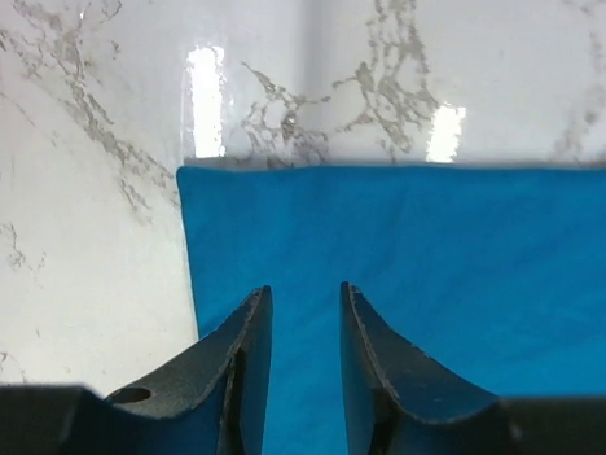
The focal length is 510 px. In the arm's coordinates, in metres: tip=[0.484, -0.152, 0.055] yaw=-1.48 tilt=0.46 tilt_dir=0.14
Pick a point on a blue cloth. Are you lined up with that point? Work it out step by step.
Blue cloth: pixel (541, 281)
Where the gripper would land: (307, 239)
Error right in the image ≈ 0.089 m
Error up in the image ≈ -0.018 m
Image right, in the arm's axes = (cos(yaw), sin(yaw)) = (cos(-1.48), sin(-1.48)) = (0.091, -0.996)
Image up, in the arm's axes = (-sin(yaw), cos(yaw)) = (0.996, 0.091)
Move = error right · image right + error up · image up = 0.089 · (0.091, -0.996) + (-0.018) · (0.996, 0.091) = (-0.010, -0.090) m
Target = tip + move = (0.484, -0.152) + (-0.010, -0.090) = (0.474, -0.242) m
Length of the move = √((-0.010)² + (-0.090)²) = 0.091 m
Lined up (within 0.02 m)? 0.091 ≥ 0.02, so no
